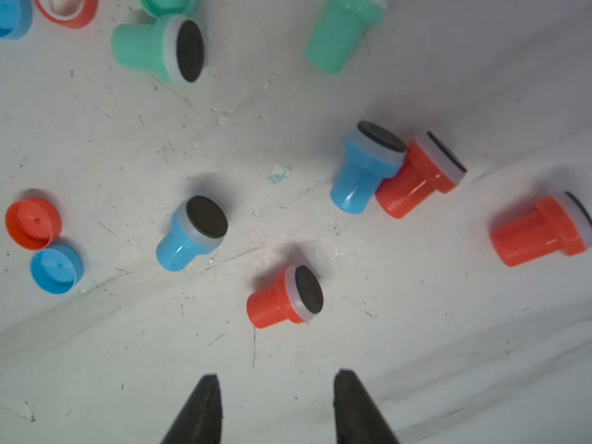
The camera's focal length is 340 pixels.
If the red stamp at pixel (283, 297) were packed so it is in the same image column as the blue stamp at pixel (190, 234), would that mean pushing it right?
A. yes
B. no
B. no
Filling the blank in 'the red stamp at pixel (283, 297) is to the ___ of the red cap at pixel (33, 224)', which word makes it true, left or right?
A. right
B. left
A. right
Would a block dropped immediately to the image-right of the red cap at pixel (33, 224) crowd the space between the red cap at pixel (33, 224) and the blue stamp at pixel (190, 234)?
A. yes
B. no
A. yes
